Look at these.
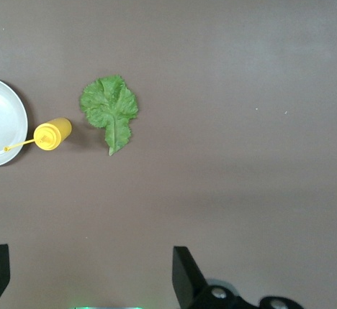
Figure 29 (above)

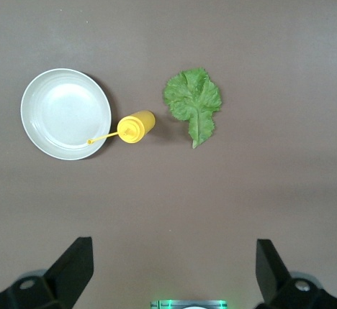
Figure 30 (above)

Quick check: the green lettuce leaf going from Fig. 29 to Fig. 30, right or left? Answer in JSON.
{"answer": "right"}

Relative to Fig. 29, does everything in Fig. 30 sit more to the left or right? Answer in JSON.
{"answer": "right"}

